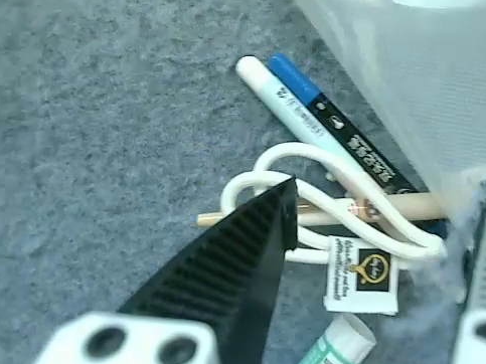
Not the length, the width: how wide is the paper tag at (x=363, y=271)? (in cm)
2.8 cm
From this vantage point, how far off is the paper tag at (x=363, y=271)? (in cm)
18.4 cm
